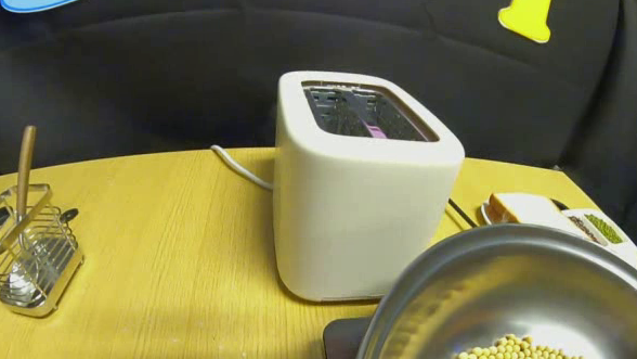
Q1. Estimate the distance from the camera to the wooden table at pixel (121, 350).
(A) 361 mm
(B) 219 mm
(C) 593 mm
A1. (B) 219 mm

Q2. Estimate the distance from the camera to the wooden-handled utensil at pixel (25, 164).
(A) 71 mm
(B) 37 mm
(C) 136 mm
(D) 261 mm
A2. (D) 261 mm

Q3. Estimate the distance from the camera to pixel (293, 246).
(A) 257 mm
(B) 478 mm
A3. (A) 257 mm

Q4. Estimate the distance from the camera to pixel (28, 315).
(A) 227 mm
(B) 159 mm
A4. (A) 227 mm

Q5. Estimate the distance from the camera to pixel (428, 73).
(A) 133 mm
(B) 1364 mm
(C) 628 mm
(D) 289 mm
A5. (C) 628 mm

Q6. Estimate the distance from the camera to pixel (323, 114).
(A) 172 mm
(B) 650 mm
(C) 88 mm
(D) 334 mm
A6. (D) 334 mm

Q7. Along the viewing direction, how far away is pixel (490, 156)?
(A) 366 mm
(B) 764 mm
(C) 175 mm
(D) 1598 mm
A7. (B) 764 mm

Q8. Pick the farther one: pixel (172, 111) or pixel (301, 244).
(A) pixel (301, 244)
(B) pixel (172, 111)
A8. (B) pixel (172, 111)

